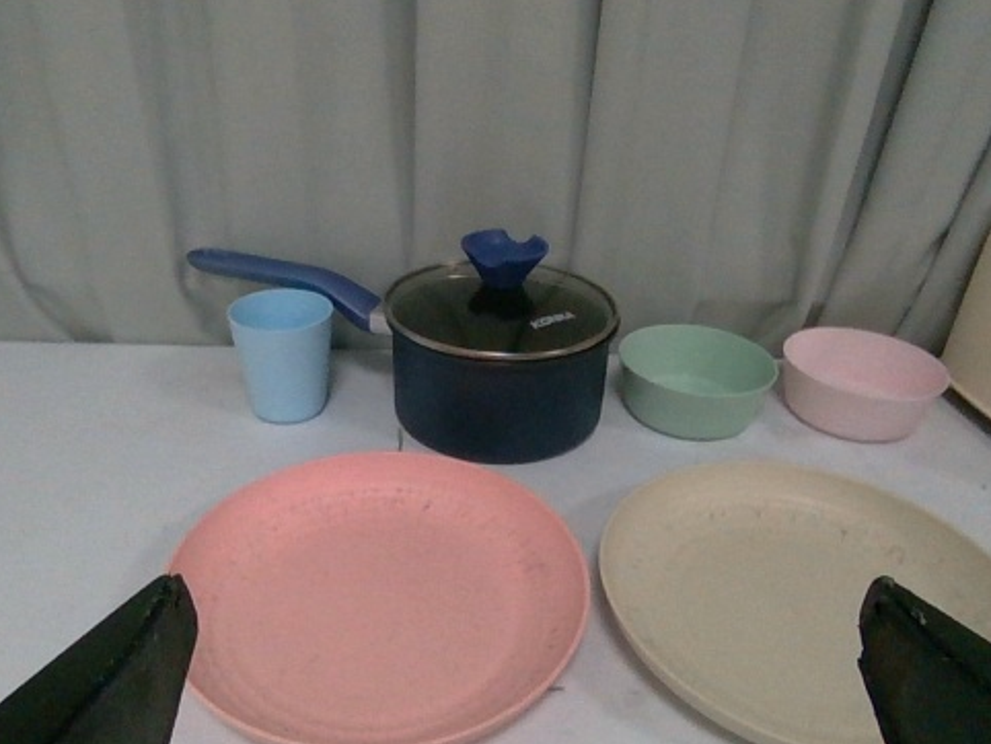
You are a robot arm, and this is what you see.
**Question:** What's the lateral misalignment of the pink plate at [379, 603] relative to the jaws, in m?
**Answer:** Roughly 0.040 meters left for the pink plate at [379, 603].

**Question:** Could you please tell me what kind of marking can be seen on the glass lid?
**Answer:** Small, light-coloured printed lettering

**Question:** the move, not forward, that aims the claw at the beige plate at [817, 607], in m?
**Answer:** Go 0.204 meters right and 0.253 meters down.

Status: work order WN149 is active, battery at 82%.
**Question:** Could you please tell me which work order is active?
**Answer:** The active work order is WN149.

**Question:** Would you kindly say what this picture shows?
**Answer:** The picture shows a dark blue lidded saucepan, a light blue cup, two bowls and two plates on a white surface in front of a grey curtain.

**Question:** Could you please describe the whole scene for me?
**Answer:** A pink plate and a beige plate lie in the foreground on a white surface, with dark gripper fingers at the lower left and right. Behind them are a light blue cup, a dark blue saucepan with a glass lid, a green bowl and a pink bowl. A grey curtain hangs across the background, and part of a beige object shows at the right edge.

